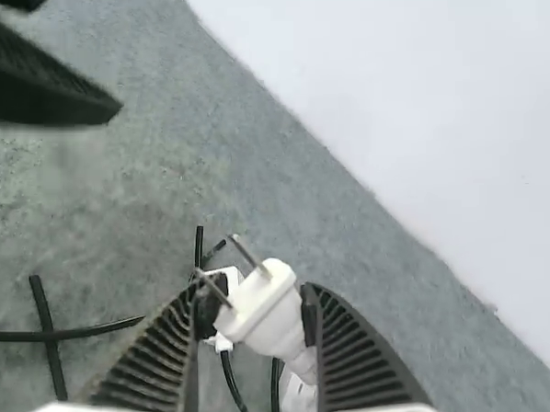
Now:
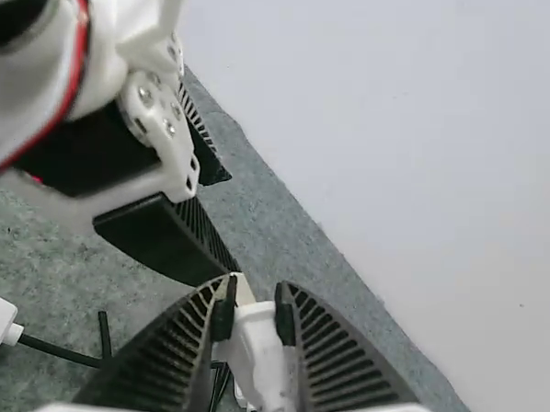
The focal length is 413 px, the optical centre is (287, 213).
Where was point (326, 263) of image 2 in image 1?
[307, 162]
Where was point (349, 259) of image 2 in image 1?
[333, 152]
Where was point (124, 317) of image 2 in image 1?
[62, 277]
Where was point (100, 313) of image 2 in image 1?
[31, 278]
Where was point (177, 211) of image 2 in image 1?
moved
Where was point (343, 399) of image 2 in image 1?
on the gripper
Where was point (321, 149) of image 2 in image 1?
[285, 22]
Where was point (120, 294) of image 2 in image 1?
[52, 252]
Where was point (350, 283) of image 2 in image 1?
[336, 180]
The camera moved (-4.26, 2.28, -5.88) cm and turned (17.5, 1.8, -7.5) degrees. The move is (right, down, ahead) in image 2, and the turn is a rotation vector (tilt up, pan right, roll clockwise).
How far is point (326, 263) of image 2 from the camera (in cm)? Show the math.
Same point in image 1: (307, 162)
Lens distortion: small
Corrected for the turn = (307, 162) rotated by (-17.5, -1.8, 7.5) degrees = (292, 291)
Disparity in x = 292 - 326 = -34 px
Pixels from centre = 292 - 287 = 5 px
Depth = (focal length * move right - pixels from centre * move ahead) / disparity = (413 * (-4.26) - 5 * (-5.88)) / (-34) = (-1759.38 - (-29.4)) / (-34) = -1729.98 / (-34) = 50.9 cm
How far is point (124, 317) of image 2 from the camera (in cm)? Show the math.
Same point in image 1: (62, 277)
Lens distortion: small
Corrected for the turn = (62, 277) rotated by (-17.5, -1.8, 7.5) degrees = (7, 383)
Disparity in x = 7 - 124 = -117 px
Pixels from centre = 7 - 287 = -280 px
Depth = (focal length * move right - pixels from centre * move ahead) / disparity = (413 * (-4.26) - (-280) * (-5.88)) / (-117) = (-1759.38 - 1646.4) / (-117) = -3405.78 / (-117) = 29.1 cm
